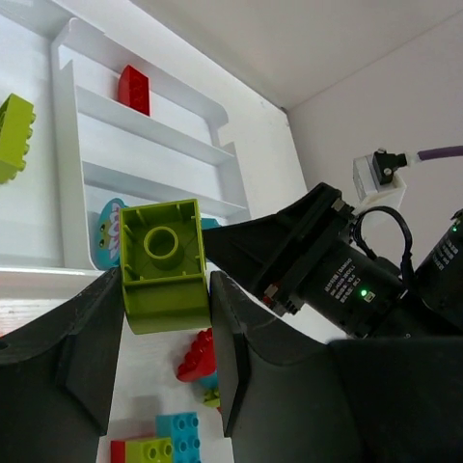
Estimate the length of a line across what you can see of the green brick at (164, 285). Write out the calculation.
Physical size: about 4.9 cm
Endpoints: (157, 205), (169, 330)
Apparent size = sqrt((169 - 157)^2 + (330 - 205)^2) = 126 px
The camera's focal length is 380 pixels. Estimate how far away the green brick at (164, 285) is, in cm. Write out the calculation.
Depth = focal length * physical size / apparent size = 380 * 4.9 / 126 = 14.8 cm
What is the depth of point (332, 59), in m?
0.750
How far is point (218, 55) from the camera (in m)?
0.690
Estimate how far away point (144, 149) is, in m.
0.440
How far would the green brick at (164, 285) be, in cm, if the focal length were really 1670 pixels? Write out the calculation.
Depth = focal length * physical size / apparent size = 1670 * 4.9 / 126 = 64.9 cm
